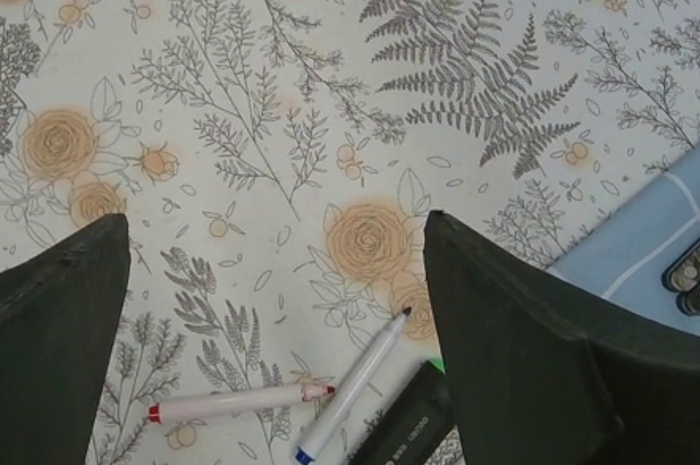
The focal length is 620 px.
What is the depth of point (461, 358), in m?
0.12
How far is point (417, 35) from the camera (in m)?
0.35
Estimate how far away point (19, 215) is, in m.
0.32
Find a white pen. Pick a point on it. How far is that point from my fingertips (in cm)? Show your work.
Where the fingertips would meet: at (276, 229), depth ≈ 14.9 cm
White pen: at (315, 438), depth ≈ 28.4 cm
Ahead = object depth - fingertip depth = 28.4 - 14.9 = 13.5 cm
Right of the fingertips ≈ 1.7 cm
Down from the fingertips ≈ 11.4 cm
Total distance = sqrt(ahead^2 + right^2 + down^2) = sqrt(13.5^2 + 1.7^2 + 11.4^2) = 17.8 cm
